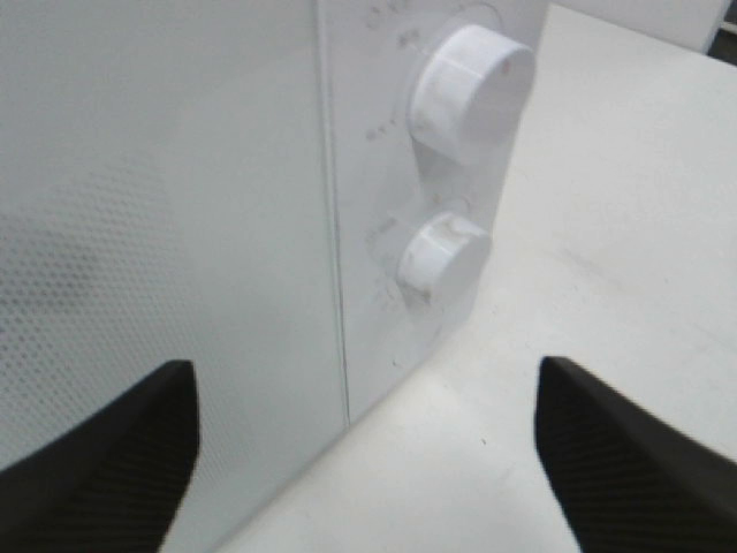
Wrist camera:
fingertip-to-round button at (x=443, y=259) distance (cm) ... 13.7
the microwave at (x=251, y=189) left/right of gripper ... left
fingertip approach distance the microwave (cm) ... 6.2
Vertical direction from the gripper axis to the microwave in wrist view ... up
